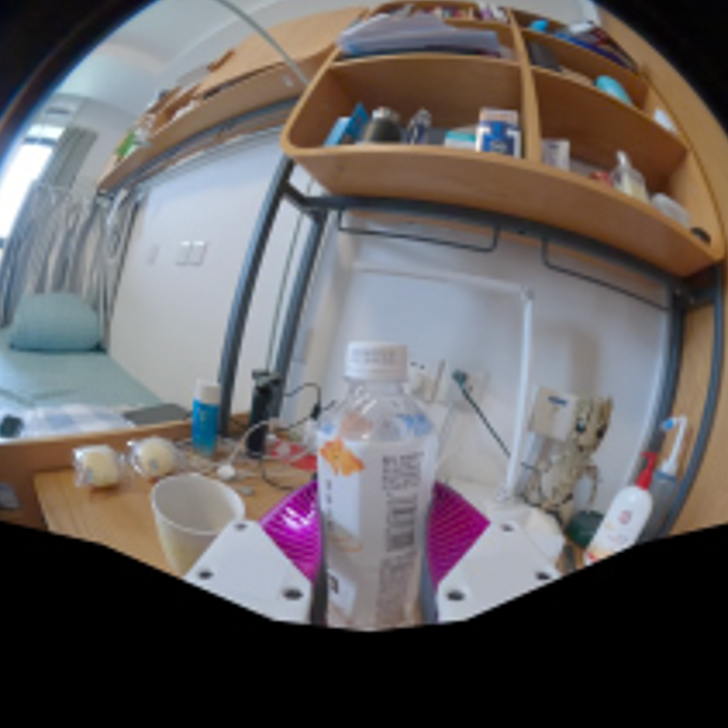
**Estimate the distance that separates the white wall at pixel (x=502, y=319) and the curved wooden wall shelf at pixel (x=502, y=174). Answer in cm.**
28.7 centimetres

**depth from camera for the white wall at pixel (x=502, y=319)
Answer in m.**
0.537 metres

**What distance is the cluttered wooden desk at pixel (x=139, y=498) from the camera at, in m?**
0.272 metres

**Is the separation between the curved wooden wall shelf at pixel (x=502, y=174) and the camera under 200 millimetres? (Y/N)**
N

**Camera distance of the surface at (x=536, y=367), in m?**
0.512 metres

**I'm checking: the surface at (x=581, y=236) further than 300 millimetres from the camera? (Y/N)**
Y

